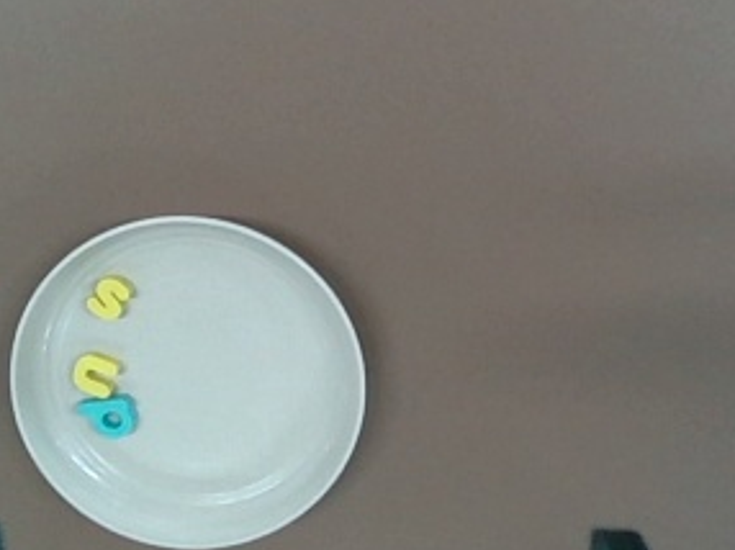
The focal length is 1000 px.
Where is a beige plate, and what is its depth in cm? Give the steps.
Location: (240, 430)
Opposite edges: (11, 382), (366, 382)
Apparent size = 366 - 11 = 355 px
Actual size ~ 19.9 cm
Depth = focal length * actual size / apparent size = 1000 * 19.9 / 355 = 56.1 cm
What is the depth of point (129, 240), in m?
0.551
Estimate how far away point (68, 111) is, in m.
0.549
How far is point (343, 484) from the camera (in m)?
0.593
